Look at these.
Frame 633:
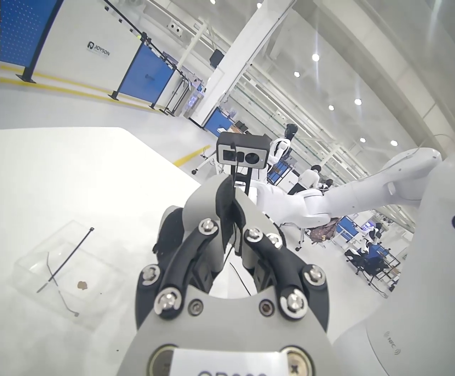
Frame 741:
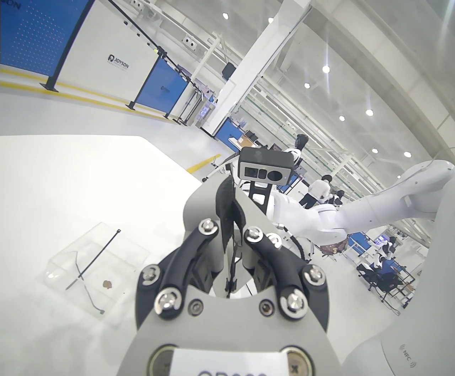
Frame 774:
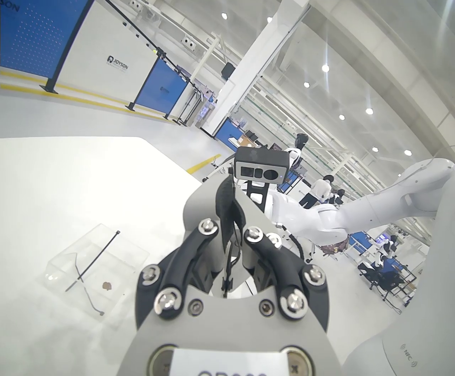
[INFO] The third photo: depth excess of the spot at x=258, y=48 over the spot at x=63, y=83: 2.11 m
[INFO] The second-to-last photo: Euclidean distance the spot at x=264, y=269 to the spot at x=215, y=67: 6.06 m
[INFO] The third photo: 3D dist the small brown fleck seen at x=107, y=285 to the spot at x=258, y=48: 5.10 m
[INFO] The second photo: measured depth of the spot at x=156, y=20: 3.97 m
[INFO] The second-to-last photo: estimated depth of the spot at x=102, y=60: 2.01 m
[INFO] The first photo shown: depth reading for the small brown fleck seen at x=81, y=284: 0.22 m
